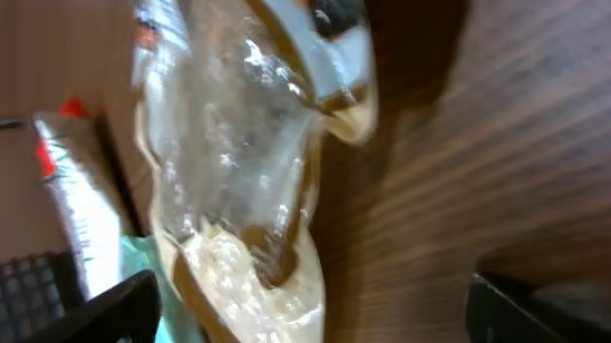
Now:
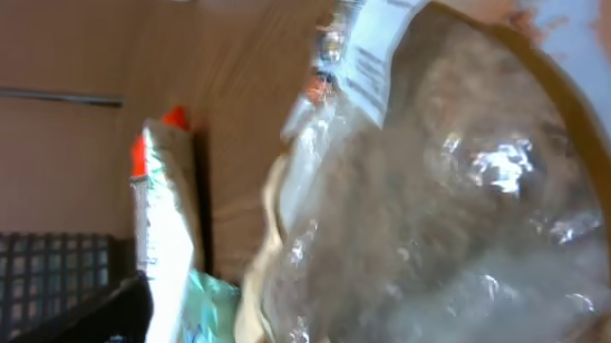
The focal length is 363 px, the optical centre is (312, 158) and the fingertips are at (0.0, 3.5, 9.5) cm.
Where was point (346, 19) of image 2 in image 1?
out of view
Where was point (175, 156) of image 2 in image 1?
[79, 142]
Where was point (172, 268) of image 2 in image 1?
[105, 243]
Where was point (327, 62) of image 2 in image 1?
[146, 13]
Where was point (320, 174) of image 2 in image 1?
[169, 105]
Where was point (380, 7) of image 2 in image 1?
out of view
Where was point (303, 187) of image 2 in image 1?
[161, 120]
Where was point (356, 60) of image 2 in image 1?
[159, 7]
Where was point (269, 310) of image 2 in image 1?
[166, 222]
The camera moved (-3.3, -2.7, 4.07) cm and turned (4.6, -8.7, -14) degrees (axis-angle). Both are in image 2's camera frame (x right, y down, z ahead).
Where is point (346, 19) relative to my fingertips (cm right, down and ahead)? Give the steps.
In image 1: out of view, so can't triangulate
Depth by eye ≈ 10.9 cm
Right of the camera = (x − centre x) × depth ÷ focal length = (346 − 312) × 10.9 ÷ 363 = 1.0 cm
Down from the camera = (y − centre y) × depth ÷ focal length = (19 − 158) × 10.9 ÷ 363 = -4.2 cm
From the fingertips = (right, down, depth) − fingertips = (1.0, -4.2, 10.9) − (0.0, 3.5, 9.5) = (1.0, -7.7, 1.4) cm
Between the fingers? no
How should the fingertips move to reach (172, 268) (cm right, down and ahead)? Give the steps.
In image 1: (105, 243)
Lens distortion: small
Corrected for the turn = (105, 243) rotated by (-4.6, 8.7, 14) degrees = (153, 223)
Disparity in y = 223 − 268 = -45 px
Pixels from centre = 223 − 158 = 65 px
Depth = (focal length × move down − pixels from centre × move ahead) ÷ disparity = (363 × (-2.7) − 65 × 4.07) ÷ (-45) = (-980.1 − 264.55) ÷ (-45) = -1244.65 ÷ (-45) = 27.7 cm
Right of the camera = (x − centre x) × depth ÷ focal length = (172 − 312) × 27.7 ÷ 363 = -10.7 cm
Down from the camera = (y − centre y) × depth ÷ focal length = (268 − 158) × 27.7 ÷ 363 = 8.4 cm
From the fingertips = (right, down, depth) − fingertips = (-10.7, 8.4, 27.7) − (0.0, 3.5, 9.5) = (-10.7, 4.9, 18.2) cm
Between the fingers? no
